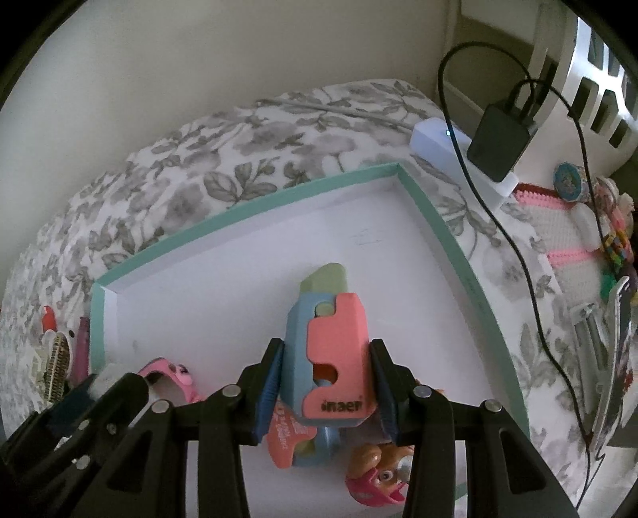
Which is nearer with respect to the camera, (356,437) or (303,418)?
(303,418)

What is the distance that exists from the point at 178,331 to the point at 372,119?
302 mm

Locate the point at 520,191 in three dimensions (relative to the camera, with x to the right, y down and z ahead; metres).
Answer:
(0.230, -0.105, 0.203)

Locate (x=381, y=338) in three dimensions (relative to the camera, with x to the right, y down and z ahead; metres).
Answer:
(0.037, 0.037, 0.153)

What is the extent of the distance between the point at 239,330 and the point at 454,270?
0.509 ft

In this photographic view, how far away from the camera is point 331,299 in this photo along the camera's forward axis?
0.118 metres

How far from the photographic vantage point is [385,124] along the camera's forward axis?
242mm

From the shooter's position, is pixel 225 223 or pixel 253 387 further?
pixel 225 223

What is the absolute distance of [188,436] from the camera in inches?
2.41

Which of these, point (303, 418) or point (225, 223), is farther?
point (225, 223)

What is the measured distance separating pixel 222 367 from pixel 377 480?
0.120m

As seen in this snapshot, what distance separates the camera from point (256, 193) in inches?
8.28

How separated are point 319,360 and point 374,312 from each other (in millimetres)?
71

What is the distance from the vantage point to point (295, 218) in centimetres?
19.1

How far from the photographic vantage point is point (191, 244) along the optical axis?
0.177m

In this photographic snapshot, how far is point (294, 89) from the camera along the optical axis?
0.323 metres

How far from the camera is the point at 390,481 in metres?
0.088

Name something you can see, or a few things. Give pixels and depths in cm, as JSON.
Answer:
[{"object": "teal-rimmed box", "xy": [247, 213], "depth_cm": 17.3}]
